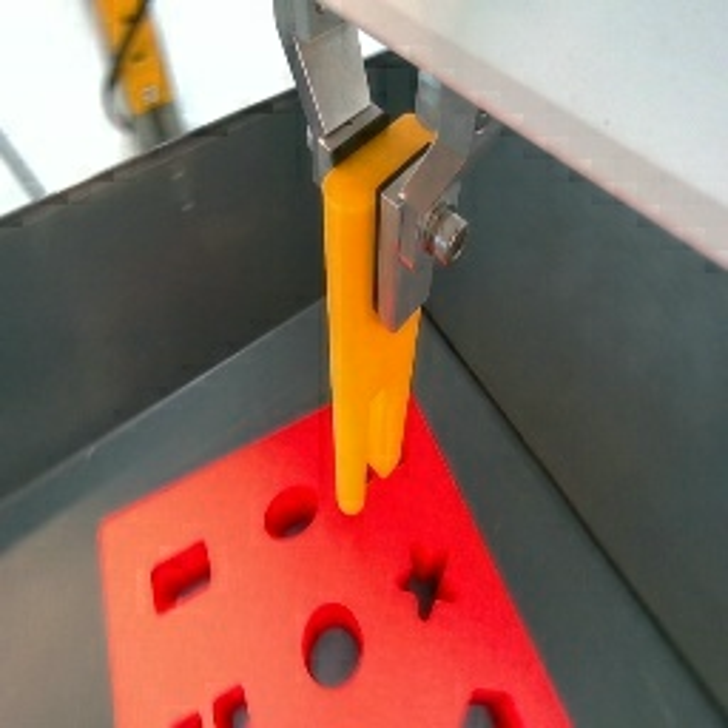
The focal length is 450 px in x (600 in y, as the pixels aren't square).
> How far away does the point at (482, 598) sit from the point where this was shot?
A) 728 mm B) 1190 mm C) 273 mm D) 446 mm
C)
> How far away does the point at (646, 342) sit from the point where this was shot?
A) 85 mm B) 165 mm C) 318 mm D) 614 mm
C)
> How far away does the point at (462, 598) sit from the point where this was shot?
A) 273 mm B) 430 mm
A)
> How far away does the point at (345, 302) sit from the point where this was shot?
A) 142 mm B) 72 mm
A)
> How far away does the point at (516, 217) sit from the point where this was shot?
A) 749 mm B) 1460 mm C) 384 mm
C)
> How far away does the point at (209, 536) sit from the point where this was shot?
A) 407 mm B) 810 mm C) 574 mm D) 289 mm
D)
